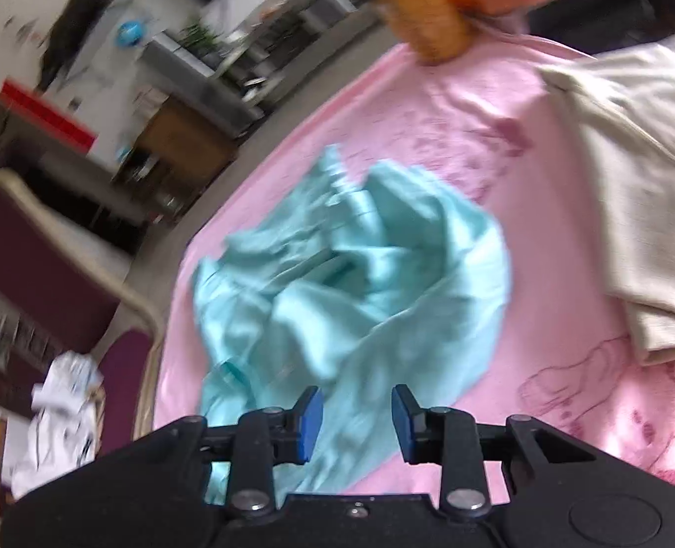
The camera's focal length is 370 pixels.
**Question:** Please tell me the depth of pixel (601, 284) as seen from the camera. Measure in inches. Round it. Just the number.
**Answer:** 7

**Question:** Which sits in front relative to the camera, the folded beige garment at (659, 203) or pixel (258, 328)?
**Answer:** folded beige garment at (659, 203)

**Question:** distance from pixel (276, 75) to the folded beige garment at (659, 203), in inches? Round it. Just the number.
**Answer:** 93

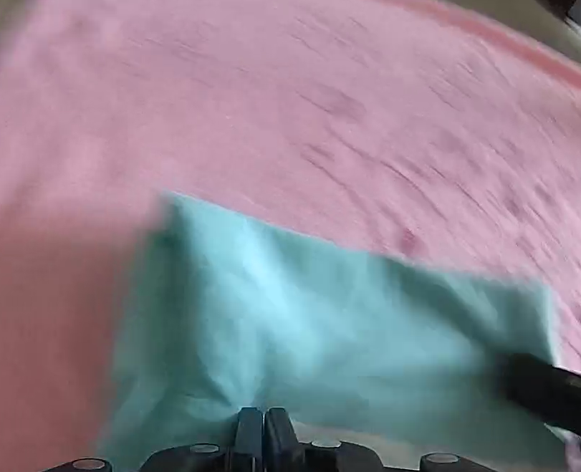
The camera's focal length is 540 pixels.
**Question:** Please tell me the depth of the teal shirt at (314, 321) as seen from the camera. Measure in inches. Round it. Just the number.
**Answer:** 7

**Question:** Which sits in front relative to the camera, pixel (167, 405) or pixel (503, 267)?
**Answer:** pixel (167, 405)

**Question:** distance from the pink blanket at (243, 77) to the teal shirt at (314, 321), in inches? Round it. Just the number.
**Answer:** 6

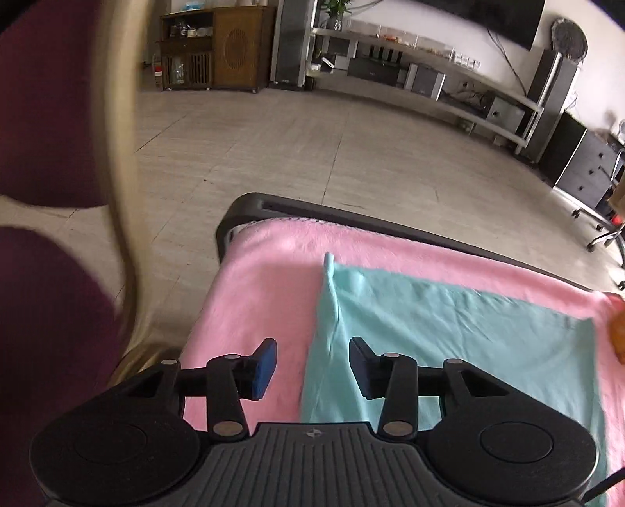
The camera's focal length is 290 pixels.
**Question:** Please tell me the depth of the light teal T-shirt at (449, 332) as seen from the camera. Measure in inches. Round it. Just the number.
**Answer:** 10

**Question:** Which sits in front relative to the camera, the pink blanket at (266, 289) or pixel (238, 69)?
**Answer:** pink blanket at (266, 289)

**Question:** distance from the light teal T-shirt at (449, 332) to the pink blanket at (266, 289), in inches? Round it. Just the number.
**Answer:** 7

